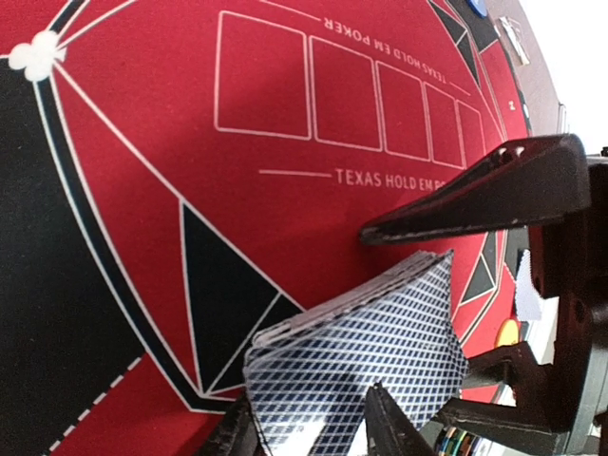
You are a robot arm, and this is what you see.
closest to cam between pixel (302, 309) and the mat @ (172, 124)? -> mat @ (172, 124)
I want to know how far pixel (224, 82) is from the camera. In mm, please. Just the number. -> 90
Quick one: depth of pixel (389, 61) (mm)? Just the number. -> 137
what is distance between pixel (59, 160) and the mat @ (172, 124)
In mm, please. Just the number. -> 34
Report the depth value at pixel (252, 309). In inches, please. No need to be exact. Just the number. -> 4
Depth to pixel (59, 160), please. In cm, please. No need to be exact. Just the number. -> 6
